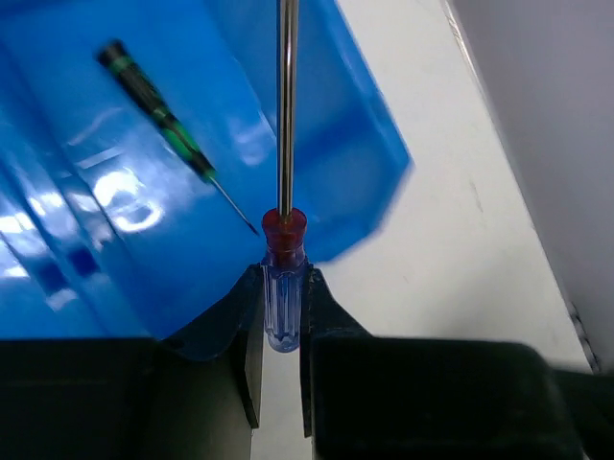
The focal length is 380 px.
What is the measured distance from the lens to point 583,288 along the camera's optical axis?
1.340ft

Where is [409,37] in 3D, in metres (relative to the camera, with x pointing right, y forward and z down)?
(0.095, 0.324, -0.170)

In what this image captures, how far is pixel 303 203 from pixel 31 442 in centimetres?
25.2

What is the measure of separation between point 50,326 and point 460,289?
0.31 metres

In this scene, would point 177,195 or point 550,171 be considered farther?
point 550,171

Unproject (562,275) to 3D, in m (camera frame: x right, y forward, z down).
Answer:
(0.288, 0.408, 0.046)

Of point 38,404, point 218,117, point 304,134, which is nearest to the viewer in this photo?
point 38,404

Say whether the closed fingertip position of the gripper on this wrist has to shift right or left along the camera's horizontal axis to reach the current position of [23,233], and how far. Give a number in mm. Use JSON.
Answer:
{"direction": "left", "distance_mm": 87}

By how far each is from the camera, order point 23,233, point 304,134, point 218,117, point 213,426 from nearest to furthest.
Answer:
point 213,426 → point 23,233 → point 304,134 → point 218,117

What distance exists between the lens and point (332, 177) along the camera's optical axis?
23.2 cm

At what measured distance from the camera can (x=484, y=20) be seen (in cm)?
36.0

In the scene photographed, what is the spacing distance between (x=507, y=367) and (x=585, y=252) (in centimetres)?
46.1

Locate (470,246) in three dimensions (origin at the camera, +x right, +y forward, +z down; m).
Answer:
(0.155, 0.340, 0.012)

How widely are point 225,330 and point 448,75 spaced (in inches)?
13.36

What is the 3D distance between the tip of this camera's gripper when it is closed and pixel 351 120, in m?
0.09

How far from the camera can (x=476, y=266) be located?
1.122ft

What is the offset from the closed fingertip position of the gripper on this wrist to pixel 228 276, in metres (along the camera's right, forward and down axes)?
(-0.043, 0.106, 0.012)

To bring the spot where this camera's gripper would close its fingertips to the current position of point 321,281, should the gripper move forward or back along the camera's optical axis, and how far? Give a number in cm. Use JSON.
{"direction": "back", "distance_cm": 2.3}

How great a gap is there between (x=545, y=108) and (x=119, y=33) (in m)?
0.38

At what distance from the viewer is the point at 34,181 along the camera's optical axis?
126 millimetres

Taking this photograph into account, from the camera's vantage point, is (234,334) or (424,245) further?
(424,245)

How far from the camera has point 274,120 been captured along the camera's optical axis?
26.0cm

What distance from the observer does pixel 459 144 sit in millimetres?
340

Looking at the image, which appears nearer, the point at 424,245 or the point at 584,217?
the point at 424,245

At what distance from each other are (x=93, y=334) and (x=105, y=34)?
0.646 ft

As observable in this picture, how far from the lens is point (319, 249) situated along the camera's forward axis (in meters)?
0.23

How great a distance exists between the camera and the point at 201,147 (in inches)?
9.95
